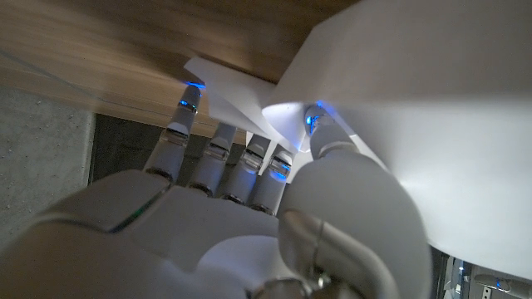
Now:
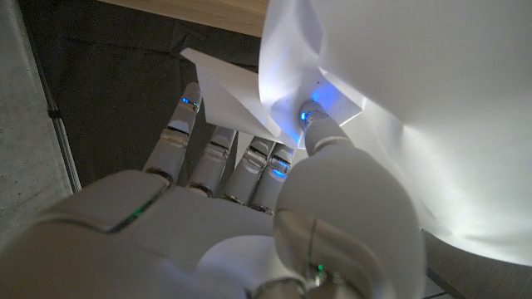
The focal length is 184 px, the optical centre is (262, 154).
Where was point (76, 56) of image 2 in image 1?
[119, 166]
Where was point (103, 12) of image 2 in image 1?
[151, 137]
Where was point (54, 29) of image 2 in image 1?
[110, 147]
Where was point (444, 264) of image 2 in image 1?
out of view
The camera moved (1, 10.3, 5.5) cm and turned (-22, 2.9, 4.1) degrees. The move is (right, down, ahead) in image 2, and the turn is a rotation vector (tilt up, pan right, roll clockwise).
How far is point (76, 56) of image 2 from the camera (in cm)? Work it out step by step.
Match in image 1: (119, 166)
Lens distortion: small, but non-square pixels can throw off triangulation
Depth ≈ 54.6 cm
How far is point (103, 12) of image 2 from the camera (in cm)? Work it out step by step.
Match in image 1: (151, 137)
Lens distortion: small, but non-square pixels can throw off triangulation
Depth ≈ 51.9 cm
